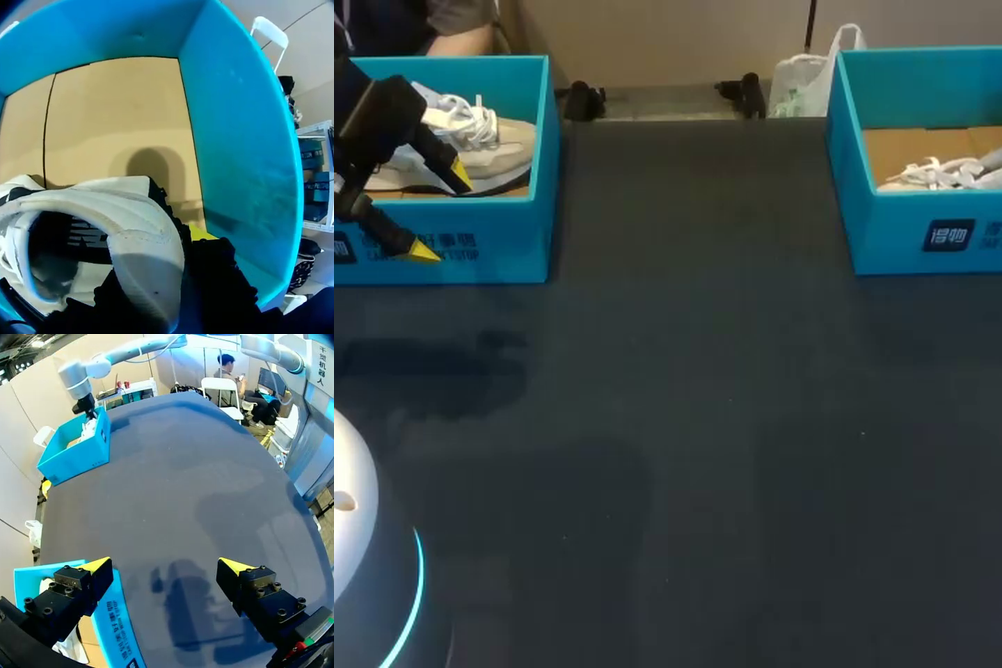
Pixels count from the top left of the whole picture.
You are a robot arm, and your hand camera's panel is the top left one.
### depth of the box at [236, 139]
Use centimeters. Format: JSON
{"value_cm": 11.0}

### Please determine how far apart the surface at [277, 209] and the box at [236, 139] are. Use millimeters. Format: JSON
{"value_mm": 65}

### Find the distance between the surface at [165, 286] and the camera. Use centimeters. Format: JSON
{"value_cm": 5.3}

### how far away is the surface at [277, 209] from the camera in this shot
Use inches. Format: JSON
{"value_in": 2.9}

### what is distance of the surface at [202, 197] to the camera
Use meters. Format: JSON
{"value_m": 0.188}

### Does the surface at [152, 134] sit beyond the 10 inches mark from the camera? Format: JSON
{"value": false}

